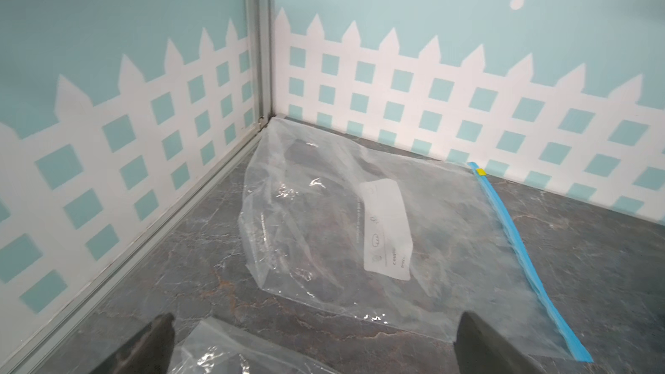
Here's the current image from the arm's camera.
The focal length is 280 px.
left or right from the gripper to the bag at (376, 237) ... Right.
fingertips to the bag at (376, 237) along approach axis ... 8 inches.
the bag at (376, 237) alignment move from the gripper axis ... Right 3 inches, then down 5 inches.
